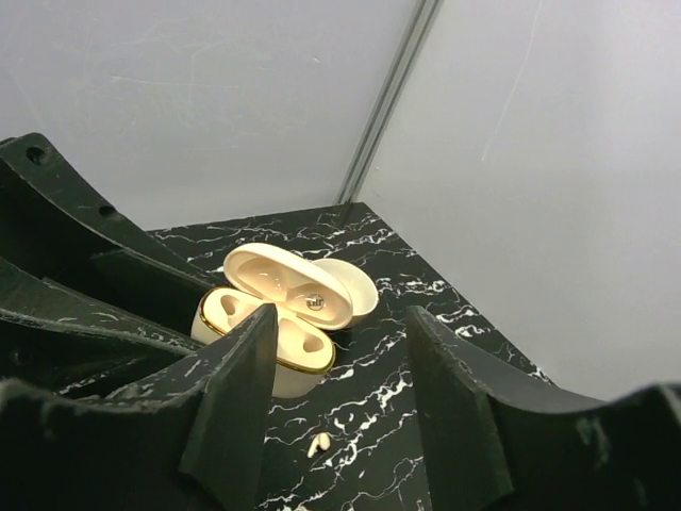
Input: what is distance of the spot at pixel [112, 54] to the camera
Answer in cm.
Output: It's about 49.5 cm away.
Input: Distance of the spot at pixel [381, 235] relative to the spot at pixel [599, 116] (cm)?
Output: Roughly 43.2 cm in a straight line.
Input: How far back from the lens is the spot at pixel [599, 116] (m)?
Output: Approximately 0.578 m.
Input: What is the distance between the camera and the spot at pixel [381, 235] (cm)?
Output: Depth: 87.0 cm.
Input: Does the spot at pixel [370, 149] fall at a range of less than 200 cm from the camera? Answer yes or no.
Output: yes
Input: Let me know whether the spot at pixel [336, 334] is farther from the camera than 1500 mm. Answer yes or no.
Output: no
